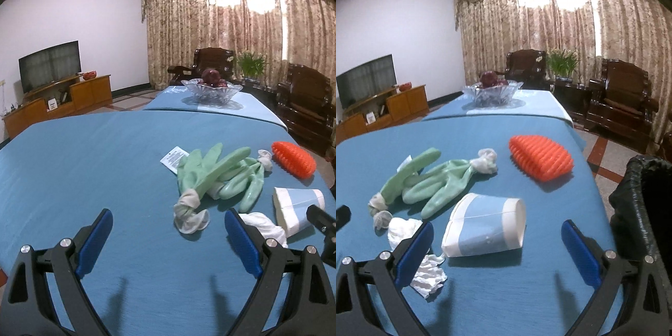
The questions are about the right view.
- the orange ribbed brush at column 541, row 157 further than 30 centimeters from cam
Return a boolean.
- False
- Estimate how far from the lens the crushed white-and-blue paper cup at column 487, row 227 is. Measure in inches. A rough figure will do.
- Close to 5 inches.
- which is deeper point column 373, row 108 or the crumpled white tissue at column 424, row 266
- My answer is point column 373, row 108.
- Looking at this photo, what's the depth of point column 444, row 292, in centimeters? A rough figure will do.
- Maybe 11 centimeters.
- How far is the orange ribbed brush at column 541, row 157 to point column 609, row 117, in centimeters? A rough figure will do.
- 169 centimeters or so.
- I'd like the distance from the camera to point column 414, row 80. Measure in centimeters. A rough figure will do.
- Roughly 251 centimeters from the viewpoint.
